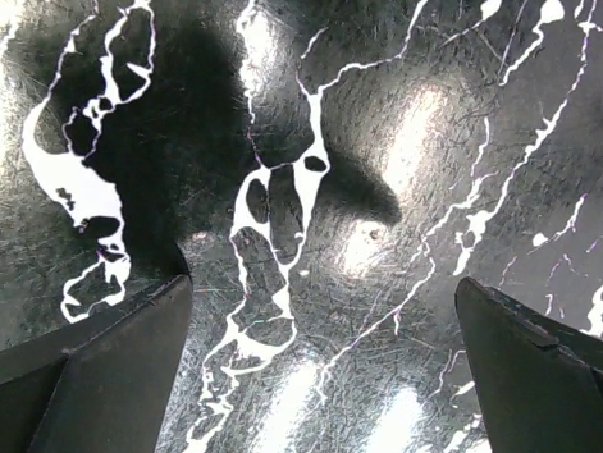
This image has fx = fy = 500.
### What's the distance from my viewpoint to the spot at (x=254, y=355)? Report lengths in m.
About 0.174 metres.

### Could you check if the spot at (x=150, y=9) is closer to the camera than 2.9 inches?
No.

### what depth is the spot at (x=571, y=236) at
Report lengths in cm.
About 18.8 centimetres.

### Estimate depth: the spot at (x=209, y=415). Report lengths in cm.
About 18.3 centimetres.

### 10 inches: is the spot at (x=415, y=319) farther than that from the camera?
No.

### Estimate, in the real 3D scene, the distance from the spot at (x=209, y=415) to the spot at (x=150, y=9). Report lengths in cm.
About 13.6 centimetres.

